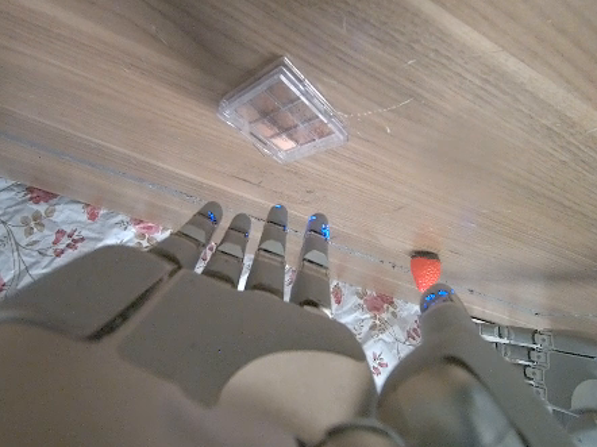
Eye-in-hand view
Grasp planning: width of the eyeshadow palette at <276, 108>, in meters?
I'd put it at 0.069 meters.

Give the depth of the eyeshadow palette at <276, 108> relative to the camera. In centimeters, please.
I'd say 20.2 centimeters.

